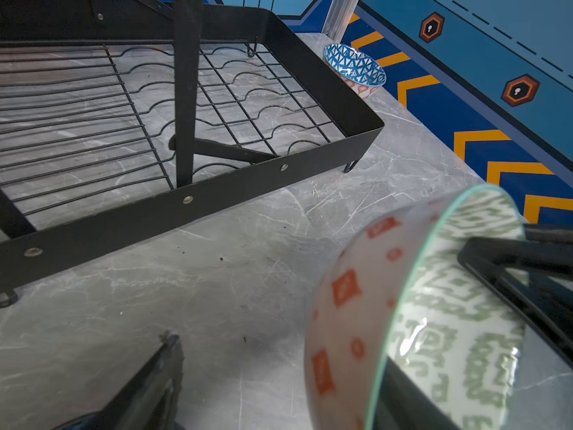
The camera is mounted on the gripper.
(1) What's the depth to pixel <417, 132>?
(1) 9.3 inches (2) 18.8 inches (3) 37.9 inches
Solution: (2)
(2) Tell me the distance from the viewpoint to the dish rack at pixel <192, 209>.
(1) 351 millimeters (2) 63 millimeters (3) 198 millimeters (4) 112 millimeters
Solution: (3)
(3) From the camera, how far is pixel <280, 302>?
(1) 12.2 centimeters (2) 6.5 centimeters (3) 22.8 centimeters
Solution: (3)
